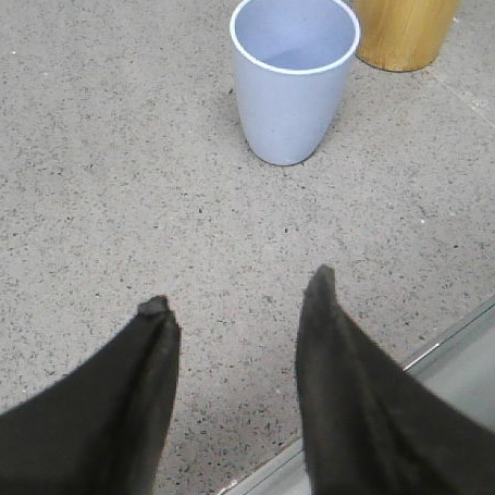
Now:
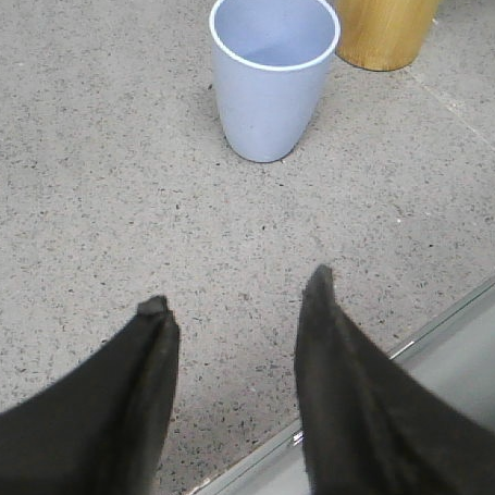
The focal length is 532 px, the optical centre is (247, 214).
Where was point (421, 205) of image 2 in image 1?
[445, 205]
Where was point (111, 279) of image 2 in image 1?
[137, 282]
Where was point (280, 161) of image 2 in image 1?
[301, 164]
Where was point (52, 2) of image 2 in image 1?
[75, 12]
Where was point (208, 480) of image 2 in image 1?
[235, 481]
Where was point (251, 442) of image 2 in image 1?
[278, 444]
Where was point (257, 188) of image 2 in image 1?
[279, 191]
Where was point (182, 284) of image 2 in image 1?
[206, 287]
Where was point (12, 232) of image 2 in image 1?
[40, 237]
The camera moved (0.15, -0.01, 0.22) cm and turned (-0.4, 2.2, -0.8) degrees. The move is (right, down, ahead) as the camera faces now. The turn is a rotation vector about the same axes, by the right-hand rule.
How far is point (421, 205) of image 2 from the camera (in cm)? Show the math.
Match in image 1: (445, 205)
Lens distortion: small
Corrected for the turn = (445, 205) rotated by (0.4, -2.2, 0.8) degrees = (422, 204)
Parallax in x = 422 - 421 = 1 px, too small to triangulate
Depth ≈ 38.5 cm
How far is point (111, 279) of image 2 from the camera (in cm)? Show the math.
Match in image 1: (137, 282)
Lens distortion: small
Corrected for the turn = (137, 282) rotated by (0.4, -2.2, 0.8) degrees = (115, 277)
Parallax in x = 115 - 111 = 4 px, too small to triangulate
Depth ≈ 34.1 cm
